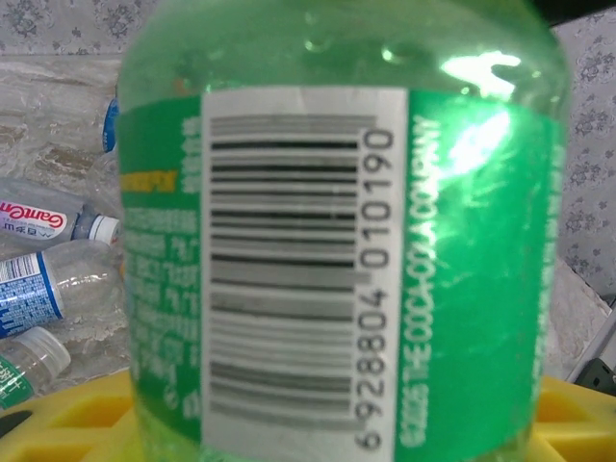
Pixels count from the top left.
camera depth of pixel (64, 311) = 28.9 cm
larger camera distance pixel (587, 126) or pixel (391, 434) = Pixel (587, 126)
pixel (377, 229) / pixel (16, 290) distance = 31.6 cm
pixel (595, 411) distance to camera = 6.1 cm
